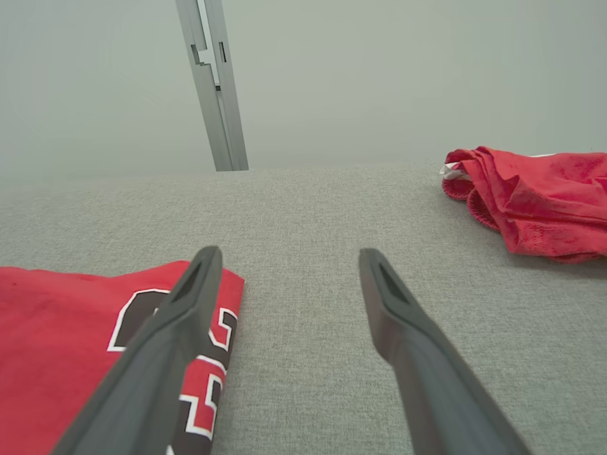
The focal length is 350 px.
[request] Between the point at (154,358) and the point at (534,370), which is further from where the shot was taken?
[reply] point at (534,370)
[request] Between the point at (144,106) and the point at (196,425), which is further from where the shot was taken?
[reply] point at (144,106)
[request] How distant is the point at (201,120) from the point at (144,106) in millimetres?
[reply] 121
